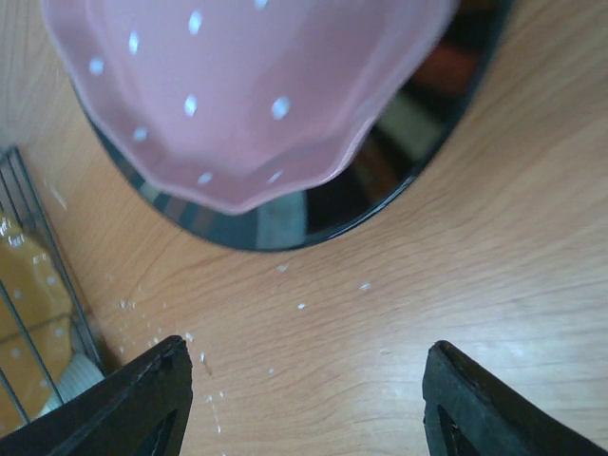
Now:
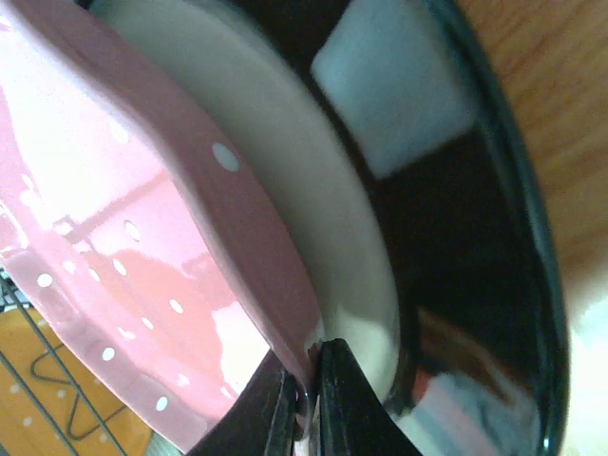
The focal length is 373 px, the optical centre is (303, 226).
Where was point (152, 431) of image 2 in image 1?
[71, 357]
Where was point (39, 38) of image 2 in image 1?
out of view
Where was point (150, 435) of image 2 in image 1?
[68, 361]
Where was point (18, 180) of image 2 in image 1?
out of view
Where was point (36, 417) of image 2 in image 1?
out of view
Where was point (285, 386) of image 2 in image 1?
on the gripper
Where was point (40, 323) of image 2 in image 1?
out of view
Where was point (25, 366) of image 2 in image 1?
out of view
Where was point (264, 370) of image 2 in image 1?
on the gripper
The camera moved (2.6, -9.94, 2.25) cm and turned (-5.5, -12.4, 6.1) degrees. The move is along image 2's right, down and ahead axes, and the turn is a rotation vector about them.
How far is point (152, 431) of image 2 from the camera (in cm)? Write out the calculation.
In image 1: (71, 357)
Lens distortion: small
Without the rotation = (71, 357) rotated by (5.5, 12.4, -6.1) degrees = (187, 324)
Disparity in y = 324 − 431 = -107 px
Pixels from centre = 324 − 226 = 98 px
Depth = (focal length × move down − pixels from centre × move ahead) ÷ disparity = (373 × (-9.94) − 98 × 2.25) ÷ (-107) = (-3707.62 − 220.5) ÷ (-107) = -3928.12 ÷ (-107) = 36.7 cm
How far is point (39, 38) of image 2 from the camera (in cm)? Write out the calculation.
In image 1: out of view, so can't triangulate
Depth by eye ≈ 6.5 cm
